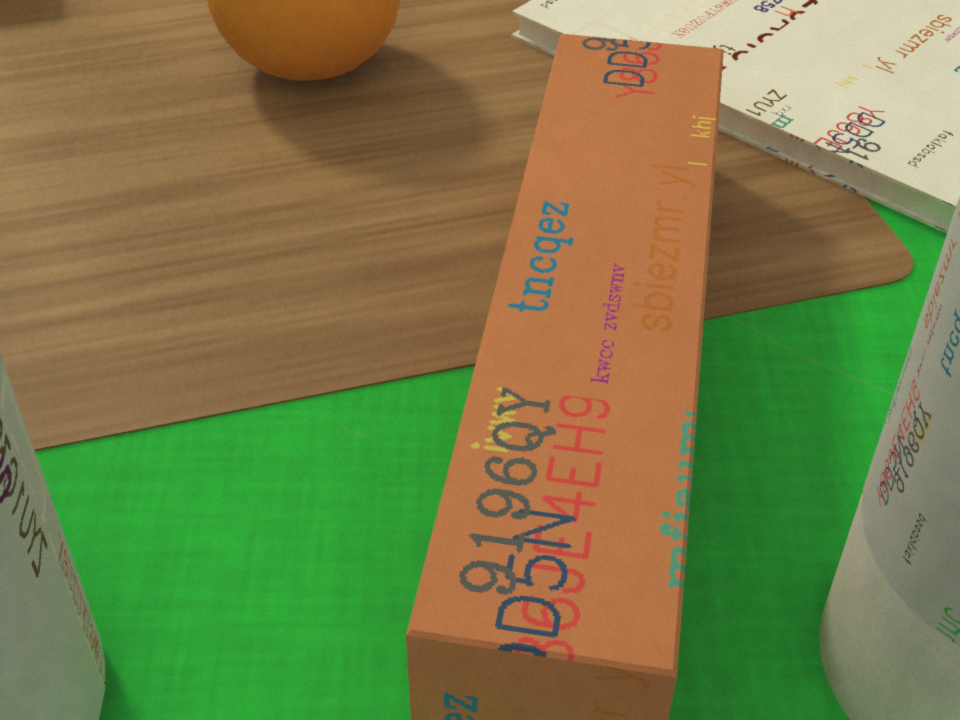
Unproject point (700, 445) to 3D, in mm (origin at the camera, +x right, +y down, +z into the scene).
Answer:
(51, 20, 294)

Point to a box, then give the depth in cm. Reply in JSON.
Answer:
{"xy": [581, 408], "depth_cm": 24.8}

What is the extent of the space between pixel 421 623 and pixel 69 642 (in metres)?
0.061

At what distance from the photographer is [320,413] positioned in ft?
0.987

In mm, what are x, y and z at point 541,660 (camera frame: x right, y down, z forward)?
(10, 49, 210)

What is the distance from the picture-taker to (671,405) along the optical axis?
249 mm

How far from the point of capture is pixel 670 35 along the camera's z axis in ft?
1.334

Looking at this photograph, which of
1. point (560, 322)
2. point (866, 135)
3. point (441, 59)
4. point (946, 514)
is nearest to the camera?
point (946, 514)

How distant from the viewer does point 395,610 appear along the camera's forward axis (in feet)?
0.856

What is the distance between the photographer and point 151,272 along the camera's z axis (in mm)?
336

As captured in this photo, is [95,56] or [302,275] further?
[95,56]

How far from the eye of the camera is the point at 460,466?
0.237 m

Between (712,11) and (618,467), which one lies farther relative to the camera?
(712,11)

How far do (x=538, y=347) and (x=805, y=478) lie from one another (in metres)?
0.073

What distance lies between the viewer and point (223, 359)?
31.3 centimetres

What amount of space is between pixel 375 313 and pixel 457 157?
0.071 metres

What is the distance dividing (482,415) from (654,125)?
0.109 meters

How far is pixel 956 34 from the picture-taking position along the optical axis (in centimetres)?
40.8
